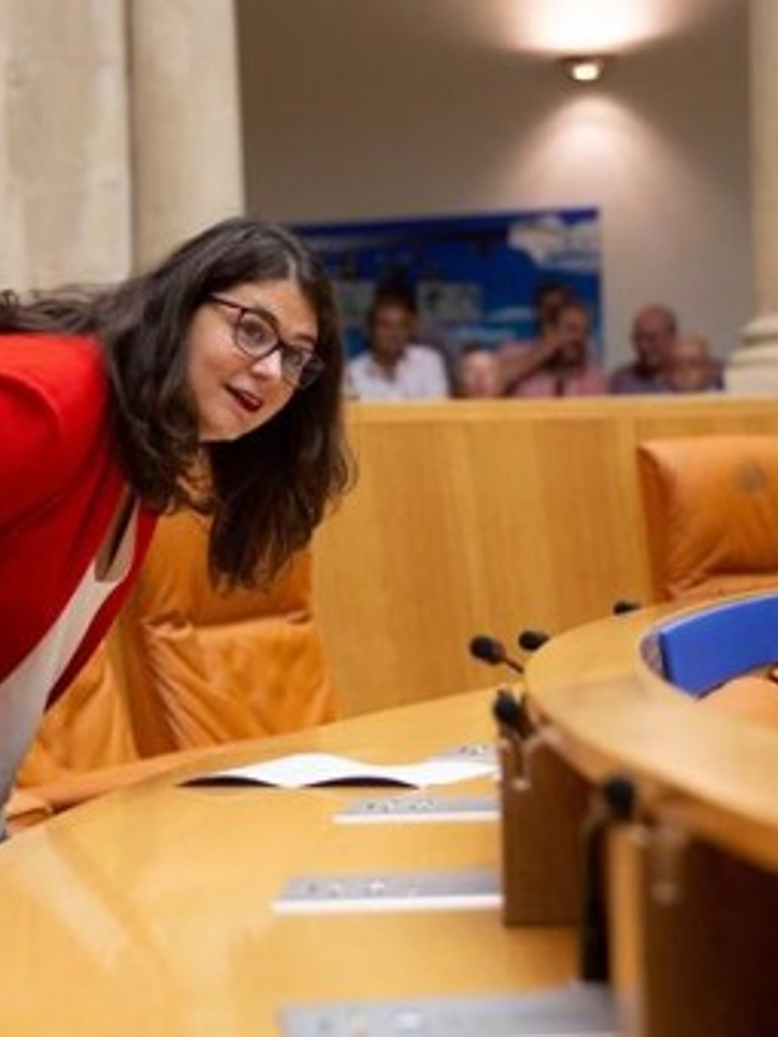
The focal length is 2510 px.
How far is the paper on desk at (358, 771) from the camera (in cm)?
295.4
